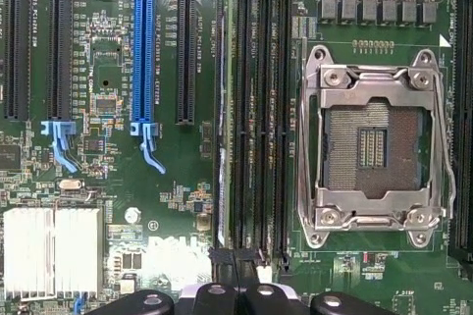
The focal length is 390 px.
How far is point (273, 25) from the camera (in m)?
0.194
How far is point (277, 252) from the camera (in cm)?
19.5
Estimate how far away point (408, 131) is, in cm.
19.7
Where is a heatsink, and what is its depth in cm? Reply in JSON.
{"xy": [53, 245], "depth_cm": 18.3}
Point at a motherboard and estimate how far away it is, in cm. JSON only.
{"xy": [155, 85], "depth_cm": 19.3}
